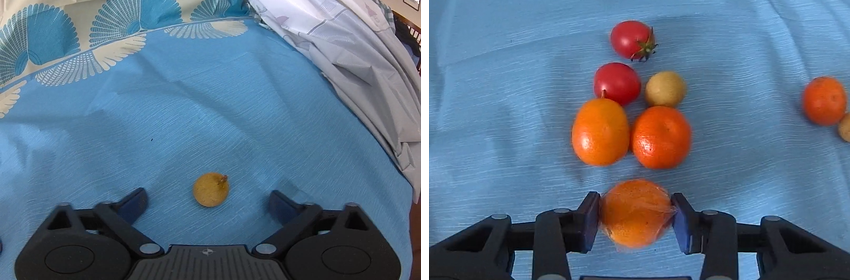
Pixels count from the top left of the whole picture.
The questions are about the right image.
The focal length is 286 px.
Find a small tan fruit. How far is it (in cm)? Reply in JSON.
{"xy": [665, 88], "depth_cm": 17.6}
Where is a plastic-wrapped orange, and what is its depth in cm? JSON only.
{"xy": [635, 213], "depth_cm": 12.7}
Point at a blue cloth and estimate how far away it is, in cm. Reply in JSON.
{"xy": [453, 103], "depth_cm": 19.0}
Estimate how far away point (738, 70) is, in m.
0.207
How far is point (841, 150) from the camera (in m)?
0.184
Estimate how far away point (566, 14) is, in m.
0.222
